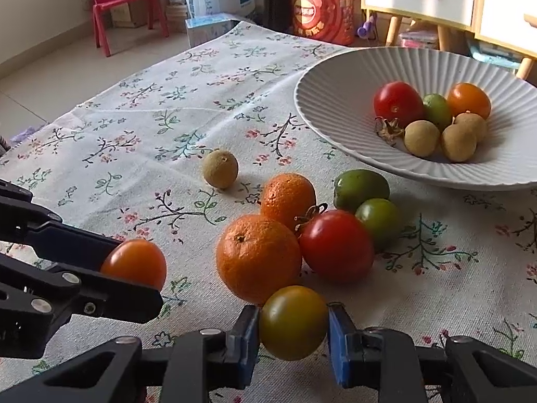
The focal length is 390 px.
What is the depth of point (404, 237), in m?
0.21
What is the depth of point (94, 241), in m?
0.16
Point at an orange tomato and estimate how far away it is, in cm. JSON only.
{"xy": [135, 262], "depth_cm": 15.5}
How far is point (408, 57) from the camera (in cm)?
31.5
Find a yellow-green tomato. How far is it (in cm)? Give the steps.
Pixel: (293, 322)
Endpoints: (293, 285), (293, 361)
Size in pixels = 361 - 285 = 76 px
Real size: about 2.8 cm
Depth = focal length * real size / size in pixels = 390 * 2.8 / 76 = 14.4 cm
